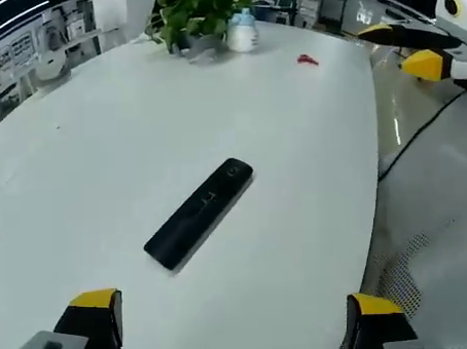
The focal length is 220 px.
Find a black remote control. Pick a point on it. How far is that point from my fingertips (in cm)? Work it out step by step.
Where the fingertips would meet: pixel (232, 271), depth ≈ 12.4 cm
Black remote control: pixel (201, 212), depth ≈ 21.5 cm
Ahead = object depth − fingertip depth = 21.5 − 12.4 = 9.1 cm
Right of the fingertips ≈ -3.4 cm
Down from the fingertips ≈ -2.5 cm
Straight-line distance = √(ahead² + right² + down²) = √(9.1² + (-3.4)² + (-2.5)²) = 10.0 cm
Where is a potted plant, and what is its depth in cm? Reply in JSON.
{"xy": [196, 11], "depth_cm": 47.1}
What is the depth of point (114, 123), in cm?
33.9
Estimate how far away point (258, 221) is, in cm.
22.7
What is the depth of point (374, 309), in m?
0.07
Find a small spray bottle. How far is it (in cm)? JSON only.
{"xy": [243, 30], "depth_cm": 53.5}
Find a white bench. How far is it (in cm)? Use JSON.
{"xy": [81, 180], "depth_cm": 25.4}
